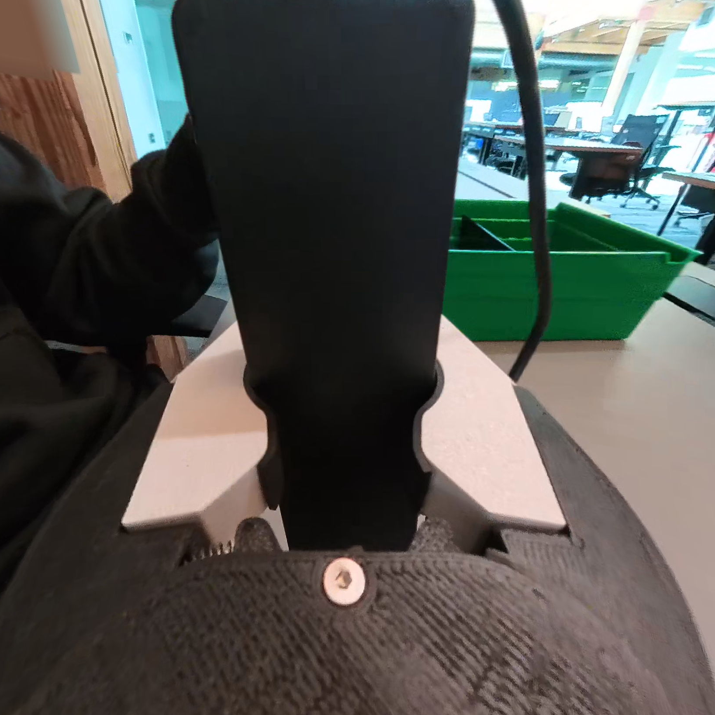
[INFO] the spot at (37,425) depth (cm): 22.3
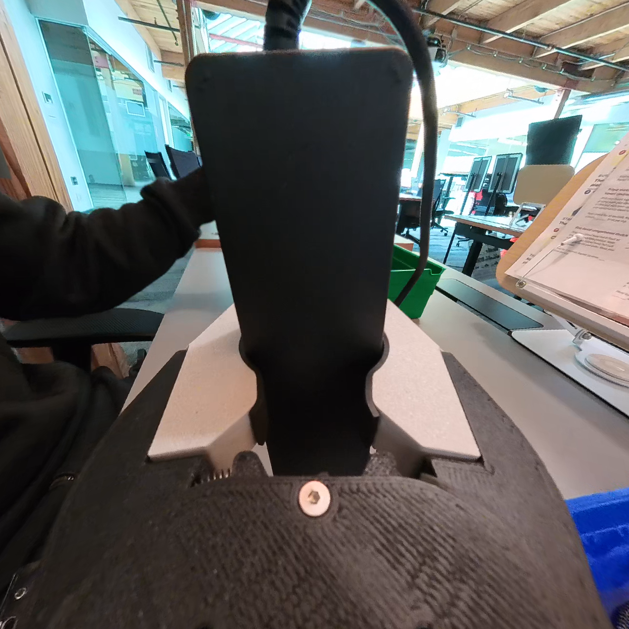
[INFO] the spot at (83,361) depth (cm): 45.8
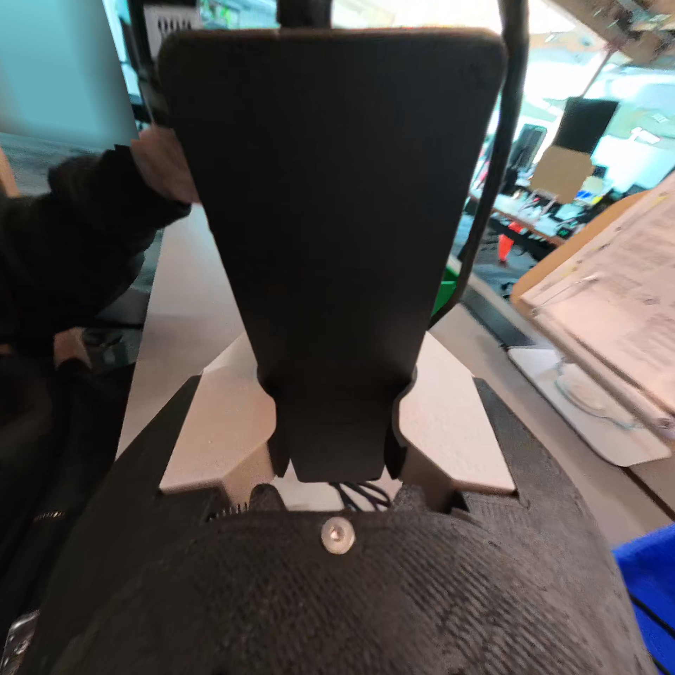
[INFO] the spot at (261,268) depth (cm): 6.1
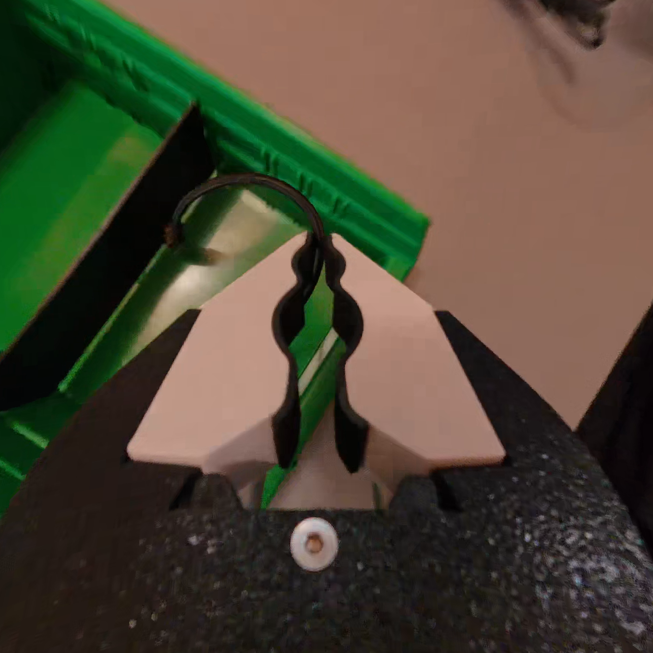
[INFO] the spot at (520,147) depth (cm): 28.8
